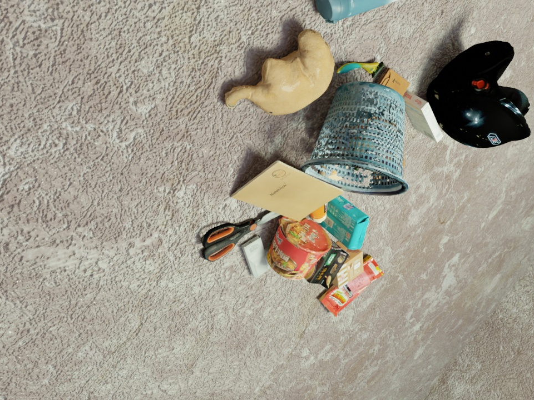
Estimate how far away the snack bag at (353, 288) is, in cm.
156.5
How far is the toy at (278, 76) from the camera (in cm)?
96.0
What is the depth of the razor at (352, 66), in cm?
109.2
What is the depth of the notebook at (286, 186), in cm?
111.1
